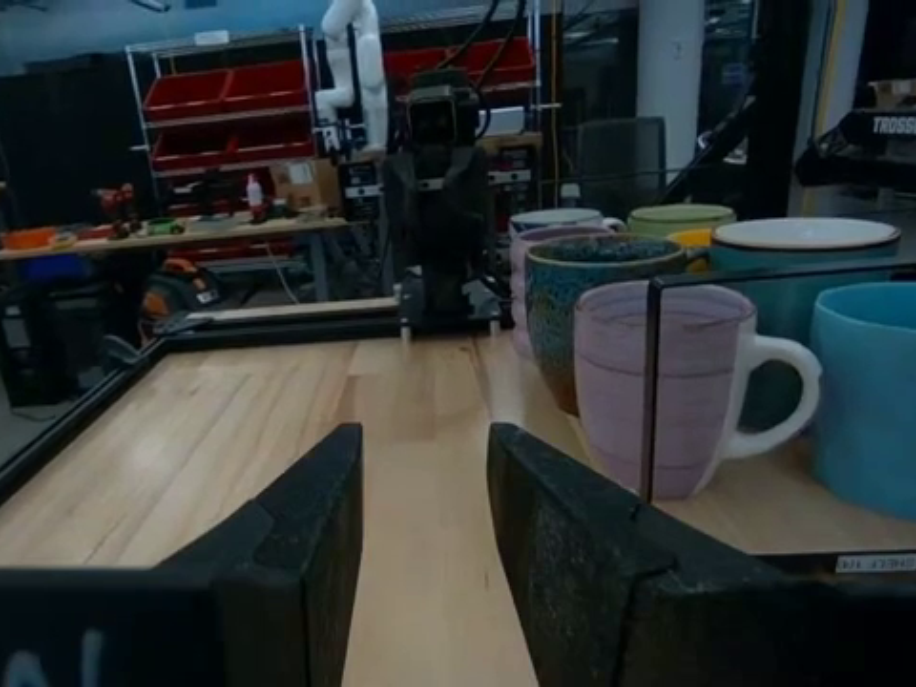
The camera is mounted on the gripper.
Please say if the small tag @ (871, 562) is on the left or right of the tool. Right.
Estimate the vertical offset, in the gripper's own frame, from the end-effector axis to the small tag @ (871, 562). (Unit: inches) Down 5.3 in.
The small tag @ (871, 562) — depth? (Unit: inches) 11.3 in.
